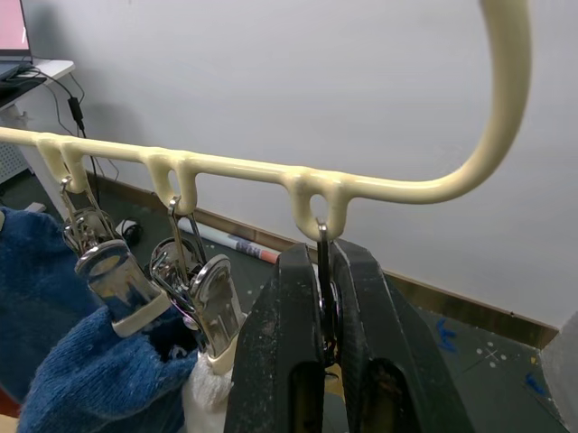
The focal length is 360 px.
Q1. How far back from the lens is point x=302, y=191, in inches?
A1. ~3.5 inches

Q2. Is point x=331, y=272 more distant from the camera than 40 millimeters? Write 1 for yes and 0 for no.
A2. 1

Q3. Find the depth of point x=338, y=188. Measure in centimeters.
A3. ~8.6 centimeters

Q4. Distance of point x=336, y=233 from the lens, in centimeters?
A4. ~9.3 centimeters

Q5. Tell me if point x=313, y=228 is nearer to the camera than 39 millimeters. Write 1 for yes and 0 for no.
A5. 0

